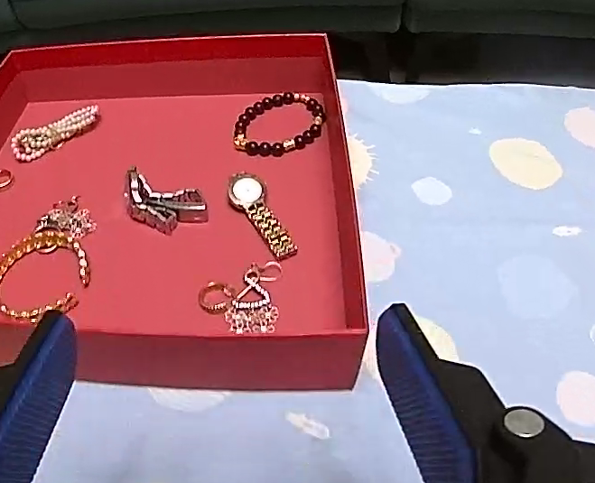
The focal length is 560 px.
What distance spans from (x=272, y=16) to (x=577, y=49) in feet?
2.716

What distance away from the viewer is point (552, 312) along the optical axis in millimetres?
270

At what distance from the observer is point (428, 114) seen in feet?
1.256

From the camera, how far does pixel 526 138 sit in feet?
1.202

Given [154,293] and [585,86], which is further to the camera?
[585,86]

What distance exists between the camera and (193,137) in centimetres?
36.5

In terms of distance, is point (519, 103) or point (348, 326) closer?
point (348, 326)

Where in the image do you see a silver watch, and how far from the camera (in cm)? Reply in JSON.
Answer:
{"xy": [166, 202], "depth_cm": 30.9}

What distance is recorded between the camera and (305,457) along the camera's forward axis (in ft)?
0.732

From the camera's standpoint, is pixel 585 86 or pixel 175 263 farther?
pixel 585 86

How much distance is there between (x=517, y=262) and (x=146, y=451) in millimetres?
212

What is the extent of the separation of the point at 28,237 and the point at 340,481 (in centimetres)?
21.1

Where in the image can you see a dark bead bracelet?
(279, 125)

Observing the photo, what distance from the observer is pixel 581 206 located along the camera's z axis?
321mm

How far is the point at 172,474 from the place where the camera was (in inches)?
8.47

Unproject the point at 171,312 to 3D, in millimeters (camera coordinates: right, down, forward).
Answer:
(-62, 36, 271)

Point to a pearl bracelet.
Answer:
[56, 133]

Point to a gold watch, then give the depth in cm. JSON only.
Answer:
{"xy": [264, 214], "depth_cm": 31.0}

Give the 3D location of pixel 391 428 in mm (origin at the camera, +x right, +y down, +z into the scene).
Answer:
(42, 82, 231)

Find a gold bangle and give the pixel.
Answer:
(38, 273)

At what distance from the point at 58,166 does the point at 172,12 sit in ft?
1.961

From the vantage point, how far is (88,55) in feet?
1.205

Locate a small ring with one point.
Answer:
[2, 178]
